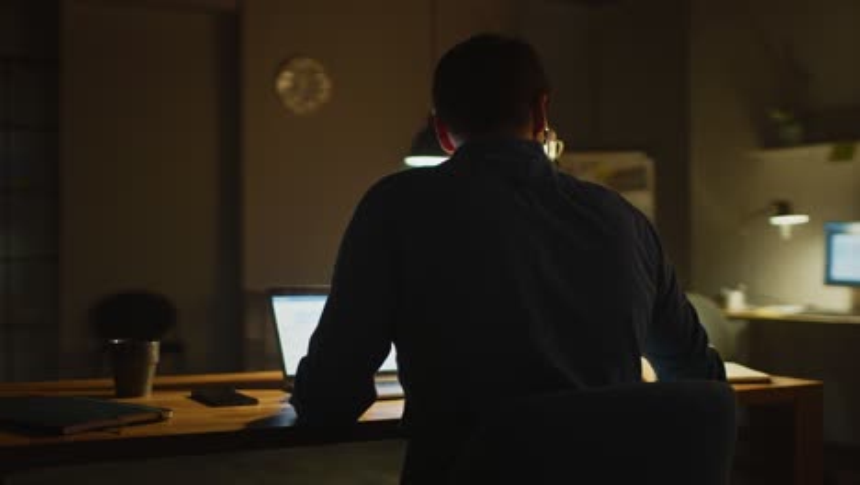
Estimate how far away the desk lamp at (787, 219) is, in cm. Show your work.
Edges: (773, 200), (795, 226)
Real size ≈ 18.9 cm
Size in pixels = √((795 - 773)² + (226 - 200)²) = 34 px
Focal length ≈ 940 px
Distance from the camera = focal length × real size / size in pixels = 940 × 18.9 / 34 = 522.5 cm
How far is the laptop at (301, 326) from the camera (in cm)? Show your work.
Edges: (278, 349), (395, 350)
Real size ≈ 29.3 cm
Size in pixels = √((395 - 278)² + (350 - 349)²) = 117 px
Distance from the camera = focal length × real size / size in pixels = 940 × 29.3 / 117 = 235.4 cm
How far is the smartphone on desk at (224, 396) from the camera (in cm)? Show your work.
Edges: (190, 398), (256, 398)
Real size ≈ 14.7 cm
Size in pixels = 256 - 190 = 66 px
Distance from the camera = focal length × real size / size in pixels = 940 × 14.7 / 66 = 209.4 cm
